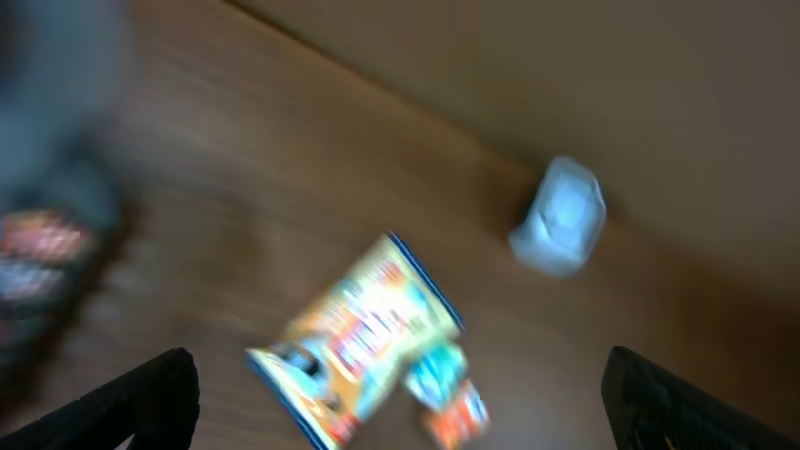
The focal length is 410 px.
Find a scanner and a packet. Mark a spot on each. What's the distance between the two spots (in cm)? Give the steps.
Scanner: pixel (559, 215), depth ≈ 55.7 cm
Packet: pixel (363, 331), depth ≈ 46.3 cm
Offset in the image plane ≈ 29.4 cm
Depth offset = 55.7 − 46.3 = 9.4 cm
Total distance = √(offset in the image plane² + depth offset²) = √(29.4² + 9.4²) = 30.9 cm
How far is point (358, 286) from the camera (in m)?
0.486
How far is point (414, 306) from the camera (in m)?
0.489
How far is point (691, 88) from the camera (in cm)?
44.7
